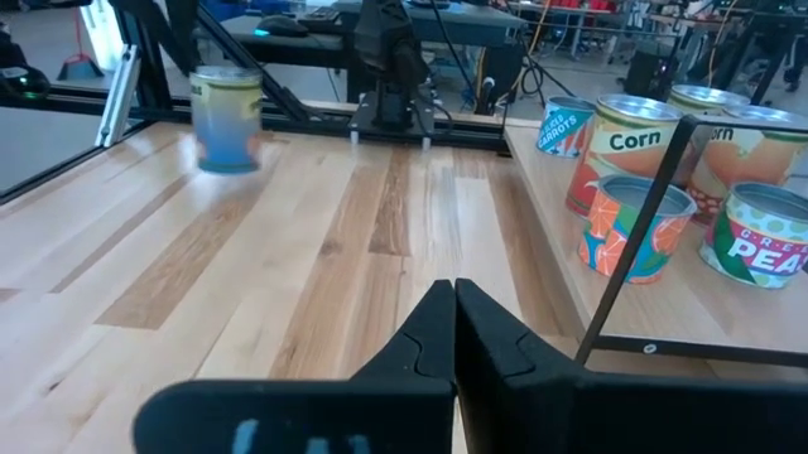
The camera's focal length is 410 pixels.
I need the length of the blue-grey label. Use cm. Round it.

10

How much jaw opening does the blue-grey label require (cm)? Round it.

7

